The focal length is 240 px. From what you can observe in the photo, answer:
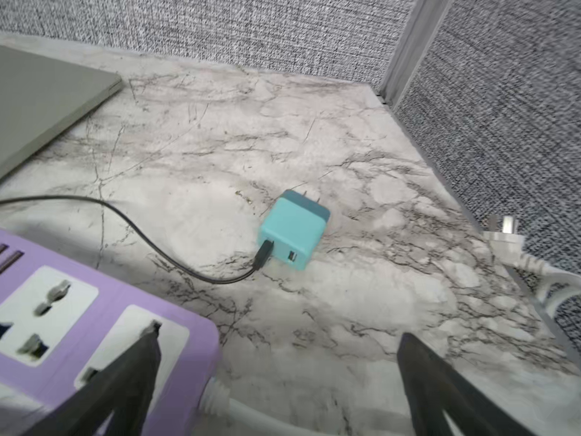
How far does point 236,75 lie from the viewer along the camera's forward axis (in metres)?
0.375

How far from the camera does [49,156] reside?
0.197 m

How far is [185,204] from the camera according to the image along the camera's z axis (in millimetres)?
200

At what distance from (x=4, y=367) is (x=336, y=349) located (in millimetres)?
157

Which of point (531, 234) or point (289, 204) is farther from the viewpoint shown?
point (531, 234)

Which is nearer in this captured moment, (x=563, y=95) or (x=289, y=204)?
(x=289, y=204)

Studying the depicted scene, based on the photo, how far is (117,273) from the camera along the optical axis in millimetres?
155

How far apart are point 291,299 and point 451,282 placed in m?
0.138

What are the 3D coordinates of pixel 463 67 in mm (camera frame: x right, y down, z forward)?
(254, -206, 364)

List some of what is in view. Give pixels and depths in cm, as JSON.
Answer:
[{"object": "boxy teal charger", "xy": [293, 230], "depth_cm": 17.6}]

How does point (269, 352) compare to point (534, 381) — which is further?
point (534, 381)

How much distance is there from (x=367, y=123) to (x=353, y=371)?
30.8 cm

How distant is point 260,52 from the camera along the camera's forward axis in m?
0.407

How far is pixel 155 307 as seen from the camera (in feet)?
0.396

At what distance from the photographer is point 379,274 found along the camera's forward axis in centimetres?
19.8

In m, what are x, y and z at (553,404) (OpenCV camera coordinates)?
(0.166, 0.110, 0.163)

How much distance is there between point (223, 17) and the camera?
36.8cm

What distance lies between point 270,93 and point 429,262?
294 millimetres
